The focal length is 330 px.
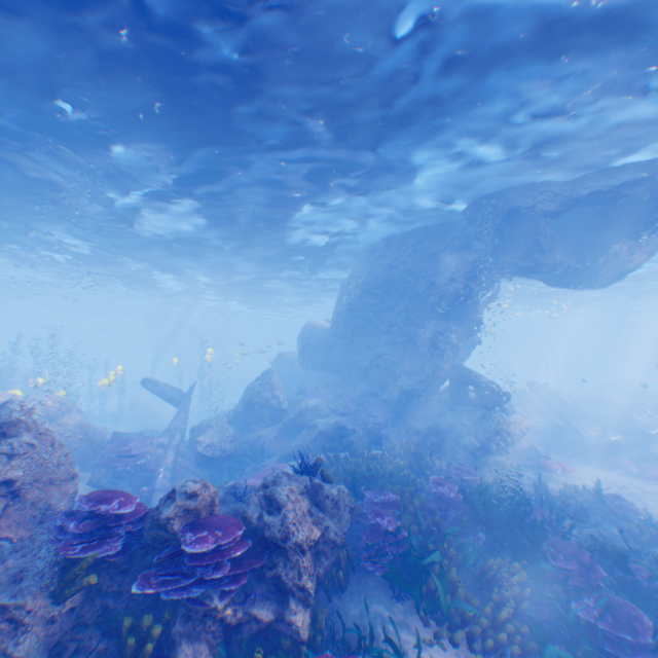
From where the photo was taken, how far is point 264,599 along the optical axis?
5.52 metres

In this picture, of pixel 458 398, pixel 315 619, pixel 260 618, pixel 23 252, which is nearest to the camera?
pixel 260 618

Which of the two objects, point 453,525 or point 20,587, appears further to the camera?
point 453,525

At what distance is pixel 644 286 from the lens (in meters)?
31.4

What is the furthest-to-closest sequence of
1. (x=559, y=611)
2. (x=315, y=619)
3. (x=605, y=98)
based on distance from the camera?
(x=605, y=98)
(x=559, y=611)
(x=315, y=619)

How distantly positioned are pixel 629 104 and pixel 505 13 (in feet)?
17.2

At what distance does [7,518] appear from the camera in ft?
19.8

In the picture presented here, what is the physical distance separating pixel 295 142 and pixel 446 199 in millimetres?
7398

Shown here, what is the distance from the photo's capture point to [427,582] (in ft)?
20.5

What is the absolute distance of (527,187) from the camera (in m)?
13.1

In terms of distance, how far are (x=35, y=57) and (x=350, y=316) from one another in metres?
16.5

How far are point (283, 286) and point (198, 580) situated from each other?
94.5 ft

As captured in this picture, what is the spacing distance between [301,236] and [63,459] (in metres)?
15.2

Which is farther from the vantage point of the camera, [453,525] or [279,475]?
[453,525]

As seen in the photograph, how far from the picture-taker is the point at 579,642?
570cm

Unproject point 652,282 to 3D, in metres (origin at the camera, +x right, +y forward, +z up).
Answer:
(29.18, 29.69, 4.22)

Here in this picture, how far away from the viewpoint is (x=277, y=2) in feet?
21.4

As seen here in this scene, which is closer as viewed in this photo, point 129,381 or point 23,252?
point 23,252

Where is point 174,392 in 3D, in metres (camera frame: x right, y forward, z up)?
(-9.13, 19.42, -3.73)

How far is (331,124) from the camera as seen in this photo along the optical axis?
9953 mm

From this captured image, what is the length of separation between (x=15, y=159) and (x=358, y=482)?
16.3 metres

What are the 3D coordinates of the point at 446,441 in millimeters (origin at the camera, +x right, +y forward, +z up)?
(5786, 16172, -5534)

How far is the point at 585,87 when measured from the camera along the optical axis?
28.0 ft
